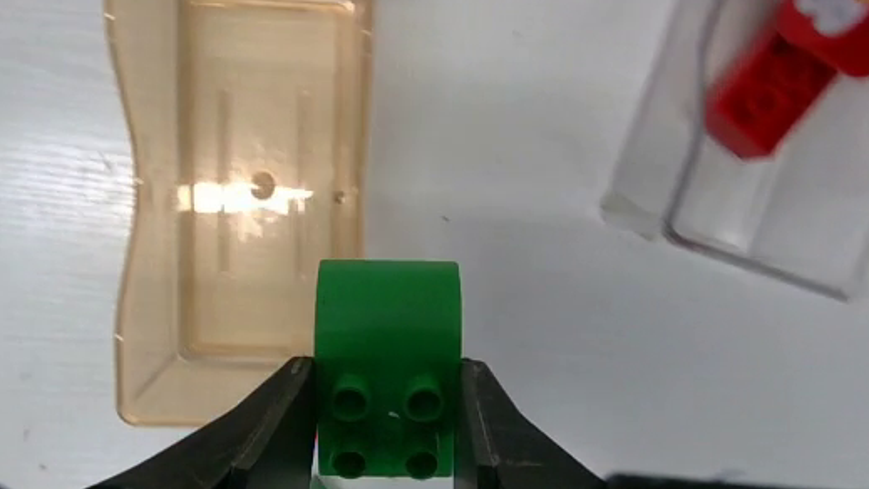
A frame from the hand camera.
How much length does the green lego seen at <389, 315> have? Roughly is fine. 48 mm.
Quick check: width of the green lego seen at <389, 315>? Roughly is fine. 30 mm.
